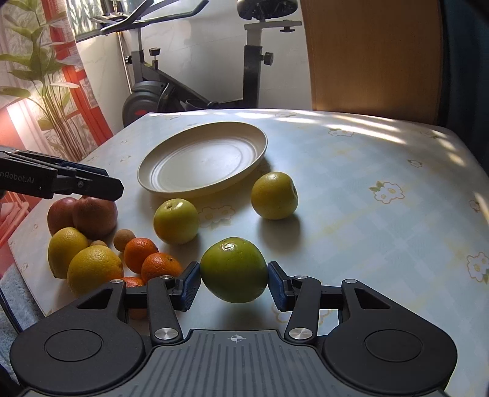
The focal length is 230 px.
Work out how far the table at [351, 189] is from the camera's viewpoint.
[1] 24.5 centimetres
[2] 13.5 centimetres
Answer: 1
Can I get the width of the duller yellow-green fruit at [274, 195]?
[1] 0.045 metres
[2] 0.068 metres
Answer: 1
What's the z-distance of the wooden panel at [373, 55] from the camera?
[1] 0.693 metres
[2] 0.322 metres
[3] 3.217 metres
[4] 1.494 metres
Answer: 2
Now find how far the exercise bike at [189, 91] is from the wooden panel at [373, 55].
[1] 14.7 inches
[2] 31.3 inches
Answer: 2
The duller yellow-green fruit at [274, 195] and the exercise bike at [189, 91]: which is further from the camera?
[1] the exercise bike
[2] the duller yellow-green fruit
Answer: 1
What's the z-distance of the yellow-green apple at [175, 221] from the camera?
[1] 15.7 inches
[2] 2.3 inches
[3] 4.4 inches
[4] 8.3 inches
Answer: 4
